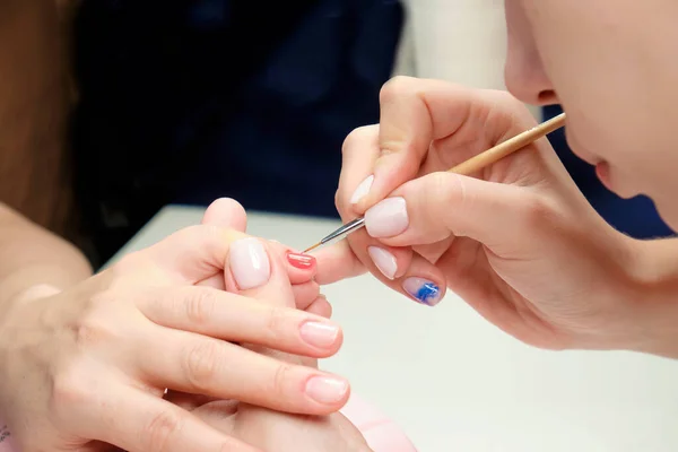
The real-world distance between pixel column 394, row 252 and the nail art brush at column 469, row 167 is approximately 4 centimetres.
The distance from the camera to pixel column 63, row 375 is 35 centimetres.
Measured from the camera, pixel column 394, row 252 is 40 centimetres away.
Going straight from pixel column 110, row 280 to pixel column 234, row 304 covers 5 centimetres.
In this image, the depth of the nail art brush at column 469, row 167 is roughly 38 centimetres.
